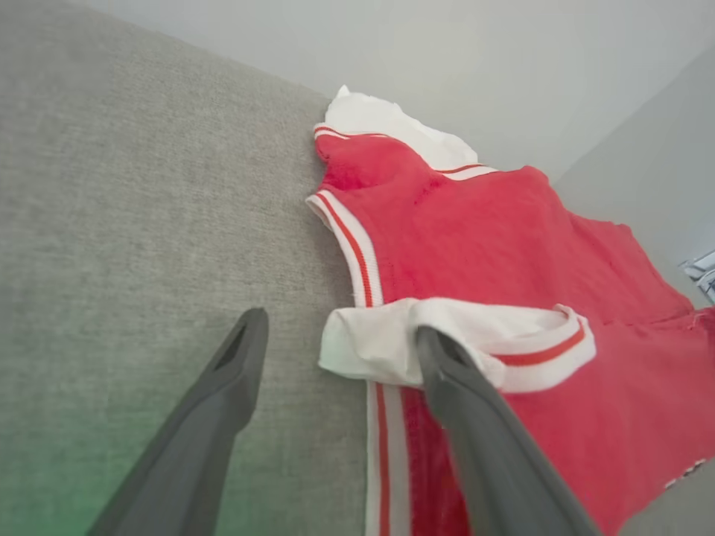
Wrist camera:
1. distance camera the cuff at [376, 345]
[inches]
4.6
2. distance from camera to the spot at pixel [305, 432] in inches?
4.5
3. From the camera's point of view, how much farther is the pale wall at [465, 59] than the spot at pixel [219, 272] in inches?
14.1
4. What is the distance between the spot at pixel [239, 270] and the cuff at [376, 345], measured point to point in inches?
2.3
5. Guess how far the spot at pixel [239, 270] is from the lens. [inches]
5.4
6. How long would a straight line from the pale wall at [465, 59] to the spot at pixel [305, 432] be in inches?
20.6
7. Any idea how far the spot at pixel [219, 272] is from the spot at pixel [287, 31] in inches?
15.5
8. Taking 8 inches as the threshold, is the spot at pixel [617, 292] beyond it from the camera?
yes
